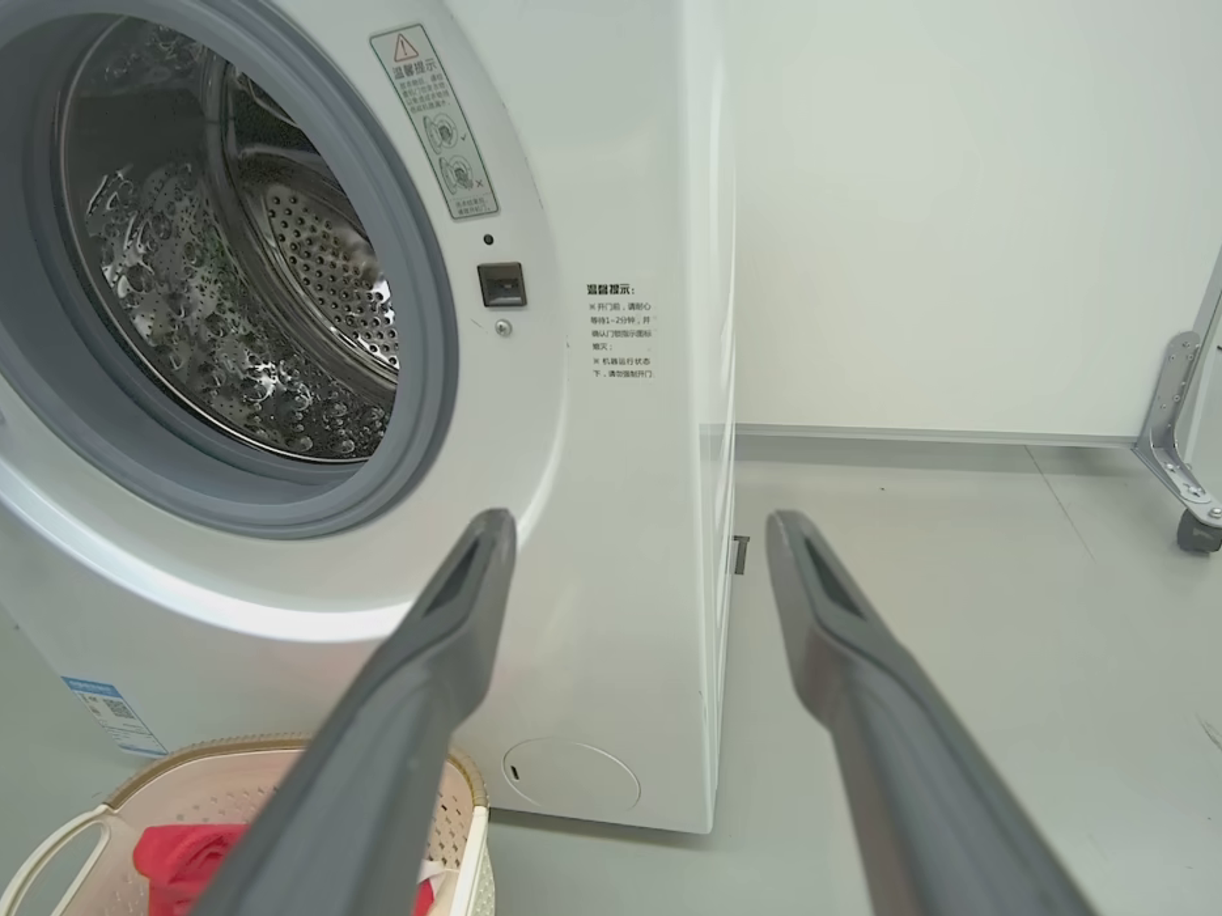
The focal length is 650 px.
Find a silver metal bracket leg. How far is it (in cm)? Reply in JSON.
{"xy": [1205, 525], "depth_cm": 75.1}
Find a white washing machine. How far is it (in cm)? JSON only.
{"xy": [297, 244], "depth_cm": 71.3}
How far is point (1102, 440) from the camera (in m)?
0.896
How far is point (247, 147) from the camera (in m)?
0.659
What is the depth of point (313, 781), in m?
0.060
